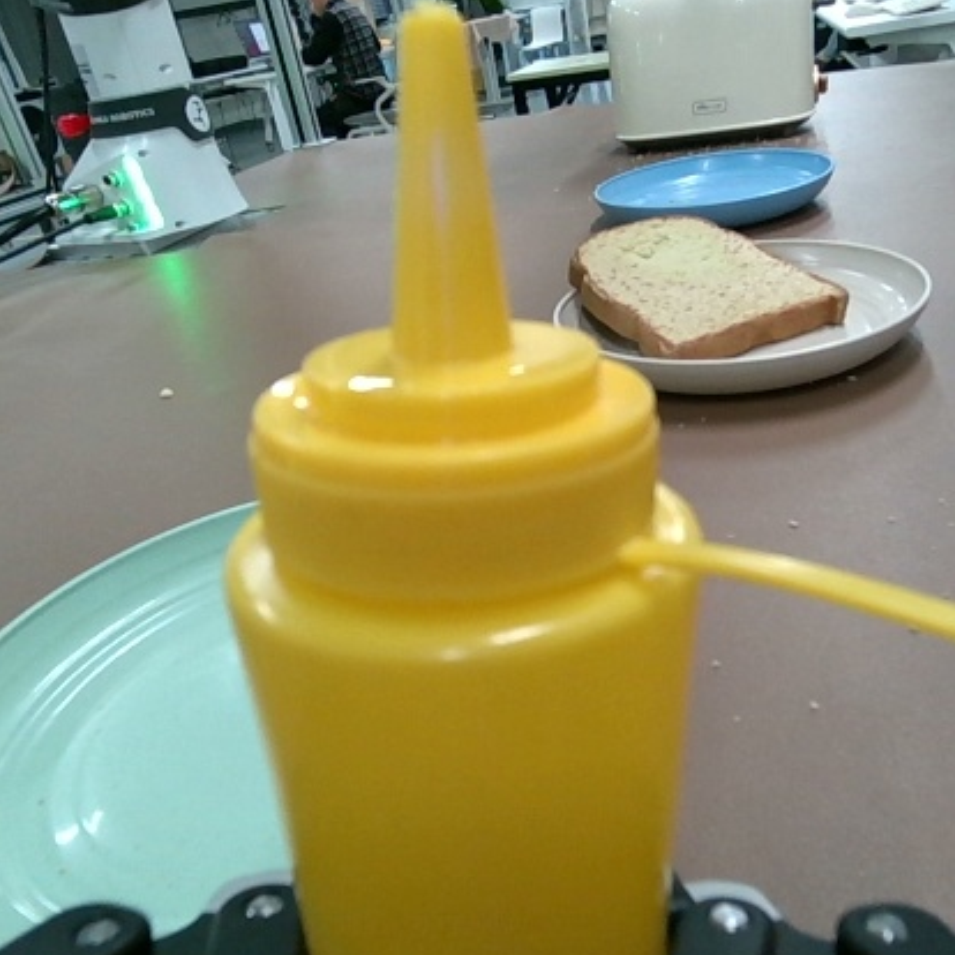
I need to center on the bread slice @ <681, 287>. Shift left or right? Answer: right
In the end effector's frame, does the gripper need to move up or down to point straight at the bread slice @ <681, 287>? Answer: up
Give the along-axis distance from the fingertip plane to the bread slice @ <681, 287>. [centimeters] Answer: 34 cm
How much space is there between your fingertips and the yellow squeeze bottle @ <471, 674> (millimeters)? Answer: 99 mm
